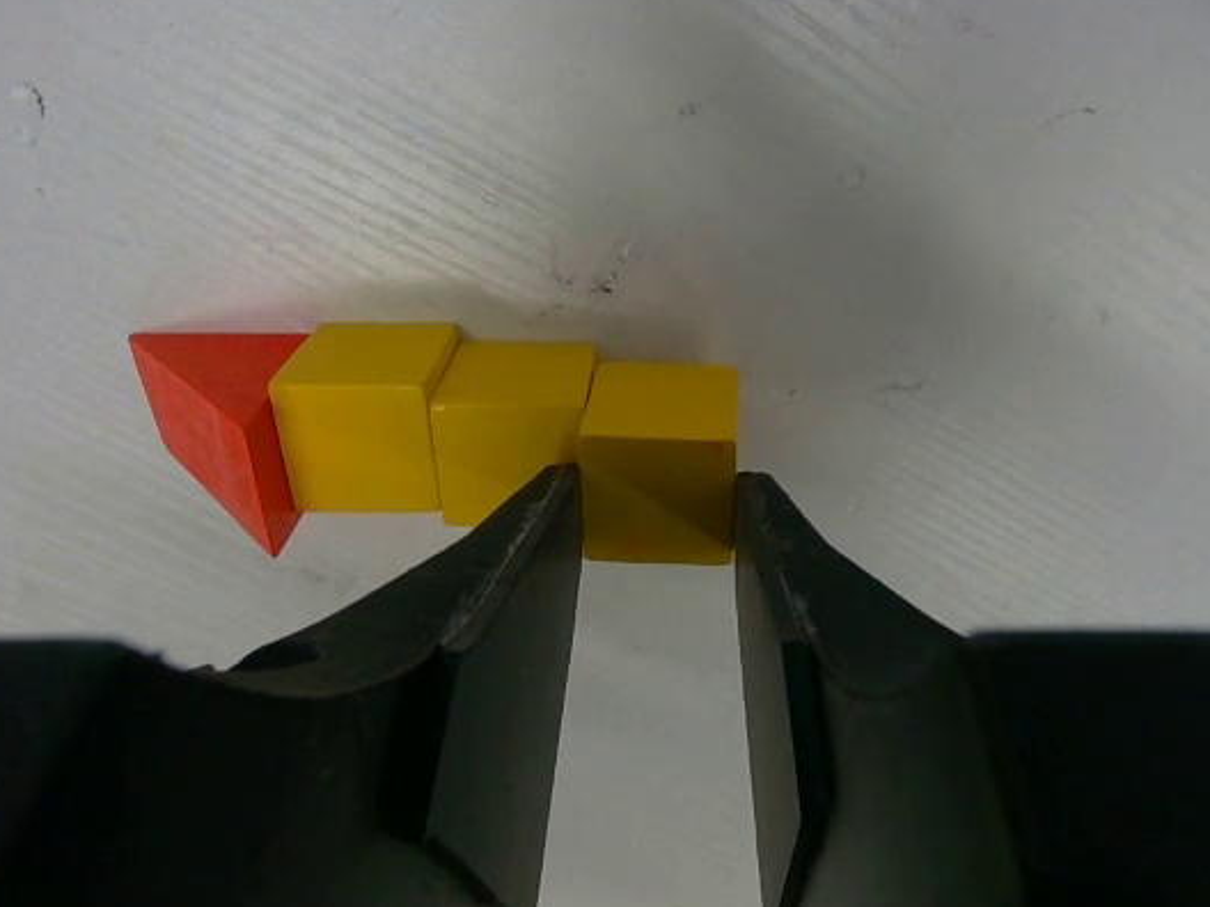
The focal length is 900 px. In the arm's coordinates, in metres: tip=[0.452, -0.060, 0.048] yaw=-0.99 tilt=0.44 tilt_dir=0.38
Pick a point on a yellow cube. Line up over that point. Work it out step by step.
Yellow cube: pixel (658, 434)
Where the gripper would land: (658, 487)
Error right in the image ≈ 0.000 m
Error up in the image ≈ 0.013 m
Image right, in the arm's axes = (cos(yaw), sin(yaw)) = (cos(-0.99), sin(-0.99)) = (0.549, -0.836)
Image up, in the arm's axes = (-sin(yaw), cos(yaw)) = (0.836, 0.549)
Move = error right × image right + error up × image up = 0.000 × (0.549, -0.836) + 0.013 × (0.836, 0.549) = (0.011, 0.007) m
Goal = tip + move = (0.452, -0.060) + (0.011, 0.007) = (0.463, -0.053) m
Distance to move = √(0.011² + 0.007²) = 0.013 m
Lined up already (within 0.02 m)? 0.013 < 0.02, so yes
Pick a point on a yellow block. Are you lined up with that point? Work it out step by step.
Yellow block: pixel (351, 395)
Where the gripper would land: (658, 487)
Error right in the image ≈ -0.048 m
Error up in the image ≈ 0.017 m
Image right, in the arm's axes = (cos(yaw), sin(yaw)) = (cos(-0.99), sin(-0.99)) = (0.549, -0.836)
Image up, in the arm's axes = (-sin(yaw), cos(yaw)) = (0.836, 0.549)
Move = error right × image right + error up × image up = -0.048 × (0.549, -0.836) + 0.017 × (0.836, 0.549) = (-0.012, 0.049) m
Goal = tip + move = (0.452, -0.060) + (-0.012, 0.049) = (0.440, -0.011) m
Distance to move = √((-0.012)² + 0.049²) = 0.050 m
Lined up (within 0.02 m)? 0.050 ≥ 0.02, so no
